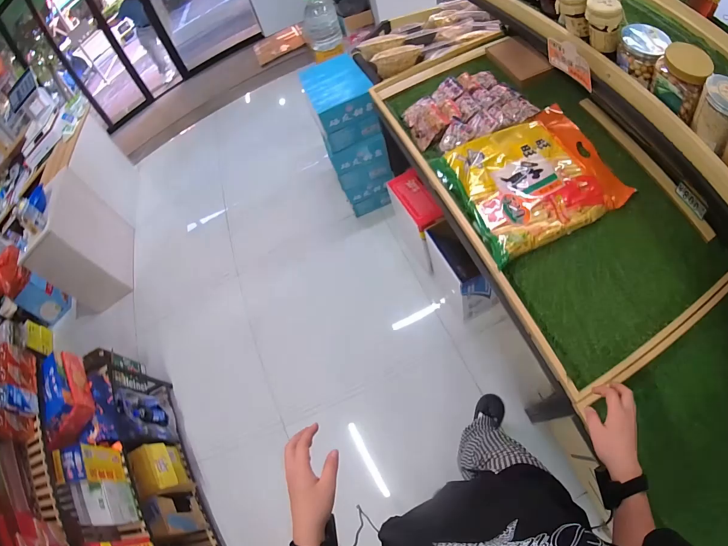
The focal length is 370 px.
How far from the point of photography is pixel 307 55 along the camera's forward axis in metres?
2.919

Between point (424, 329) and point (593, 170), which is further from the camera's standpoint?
point (424, 329)

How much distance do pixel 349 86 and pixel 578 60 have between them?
87.9 centimetres

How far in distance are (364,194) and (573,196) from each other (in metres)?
1.022

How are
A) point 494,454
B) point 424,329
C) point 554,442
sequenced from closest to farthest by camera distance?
point 494,454 → point 554,442 → point 424,329

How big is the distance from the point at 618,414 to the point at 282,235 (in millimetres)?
1707

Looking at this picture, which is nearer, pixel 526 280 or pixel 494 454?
pixel 494 454

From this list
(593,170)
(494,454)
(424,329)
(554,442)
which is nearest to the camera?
(494,454)

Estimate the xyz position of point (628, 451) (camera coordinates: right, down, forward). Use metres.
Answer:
(0.329, 0.242, 0.349)

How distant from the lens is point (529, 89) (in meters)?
1.007

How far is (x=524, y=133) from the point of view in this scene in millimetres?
928

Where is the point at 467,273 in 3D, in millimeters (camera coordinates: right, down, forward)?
(330, 2, 1146)

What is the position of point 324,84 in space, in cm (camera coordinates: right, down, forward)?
(-18.3, -72.2, 130.4)

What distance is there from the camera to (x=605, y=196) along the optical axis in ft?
2.582

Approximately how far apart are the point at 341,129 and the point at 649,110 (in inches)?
42.69

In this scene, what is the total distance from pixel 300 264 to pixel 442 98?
1.039 metres

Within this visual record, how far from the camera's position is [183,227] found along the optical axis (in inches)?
77.27

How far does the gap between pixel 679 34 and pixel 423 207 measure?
975mm

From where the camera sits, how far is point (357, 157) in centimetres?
145.6

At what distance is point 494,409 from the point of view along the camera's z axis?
4.098 ft

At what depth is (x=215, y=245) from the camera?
192.1cm

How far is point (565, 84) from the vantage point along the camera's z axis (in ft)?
3.141
